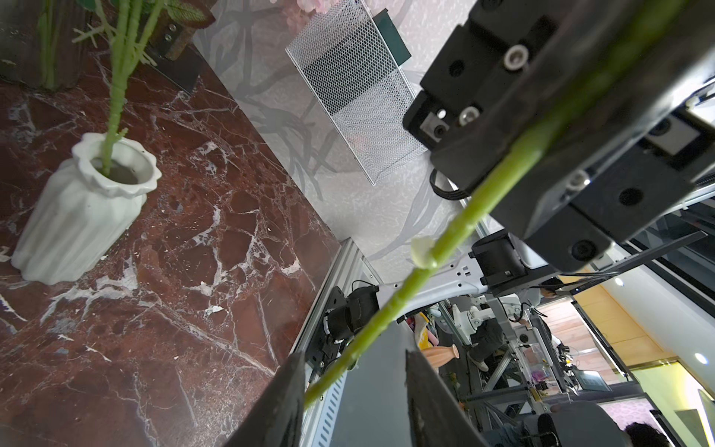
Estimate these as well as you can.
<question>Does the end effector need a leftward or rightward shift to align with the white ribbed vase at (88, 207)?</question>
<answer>The white ribbed vase at (88, 207)? left.</answer>
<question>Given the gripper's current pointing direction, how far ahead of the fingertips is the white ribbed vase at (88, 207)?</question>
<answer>Roughly 4.5in.</answer>
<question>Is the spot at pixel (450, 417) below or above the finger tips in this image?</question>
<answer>The spot at pixel (450, 417) appears below the finger tips in the image.</answer>
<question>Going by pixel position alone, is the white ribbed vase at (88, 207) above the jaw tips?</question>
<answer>Yes.</answer>
